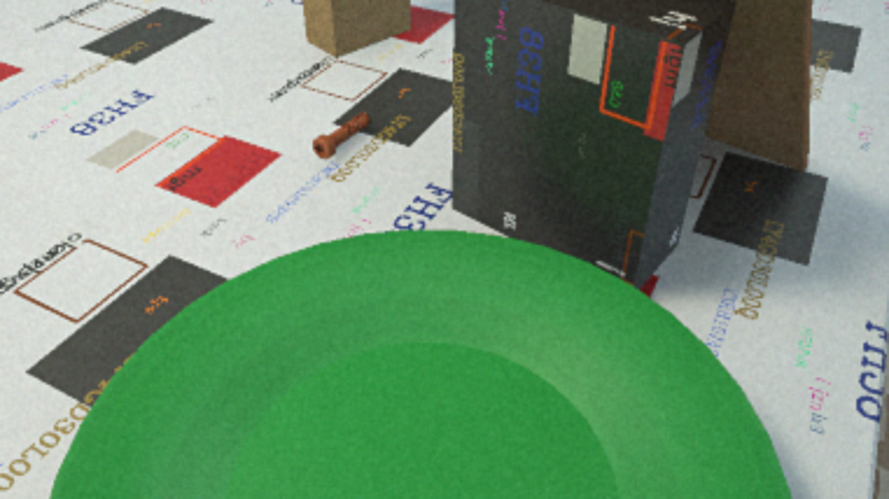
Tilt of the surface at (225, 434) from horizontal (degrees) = 20
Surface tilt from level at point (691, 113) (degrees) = 90
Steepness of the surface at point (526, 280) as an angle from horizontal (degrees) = 23
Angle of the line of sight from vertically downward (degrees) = 49
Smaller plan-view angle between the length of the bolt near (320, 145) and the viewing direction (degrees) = 34
